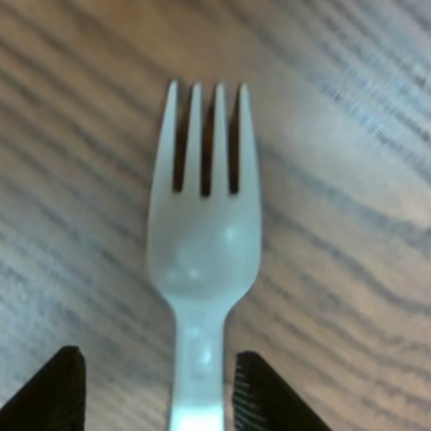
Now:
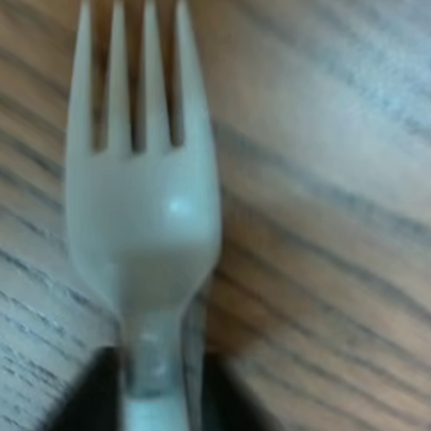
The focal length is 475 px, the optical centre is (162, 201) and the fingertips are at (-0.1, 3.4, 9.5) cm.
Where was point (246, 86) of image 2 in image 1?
[259, 97]
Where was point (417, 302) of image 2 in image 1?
[375, 278]
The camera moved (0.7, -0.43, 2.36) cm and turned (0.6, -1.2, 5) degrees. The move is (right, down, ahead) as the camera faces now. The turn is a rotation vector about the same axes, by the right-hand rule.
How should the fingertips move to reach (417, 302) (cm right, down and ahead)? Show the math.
In image 1: (375, 278)
Lens distortion: small
Corrected for the turn = (375, 278) rotated by (-0.6, 1.2, -5) degrees = (394, 264)
Shift in y = 264 - 302 = -38 px
Pixels from centre = 264 - 201 = 63 px
Depth = (focal length · move down - pixels from centre · move ahead) / shift = (475 · (-0.43) - 63 · 2.36) / (-38) = (-204.25 - 148.68) / (-38) = -352.93 / (-38) = 9.3 cm
Right of the camera = (x - centre x) · depth / focal length = (417 - 162) · 9.3 / 475 = 5.0 cm
Down from the camera = (y - centre y) · depth / focal length = (302 - 201) · 9.3 / 475 = 2.0 cm
From the fingertips = (right, down, depth) - fingertips = (5.0, 2.0, 9.3) - (-0.1, 3.4, 9.5) = (5.1, -1.4, -0.2) cm
Would closing now pinch that exact spot? no
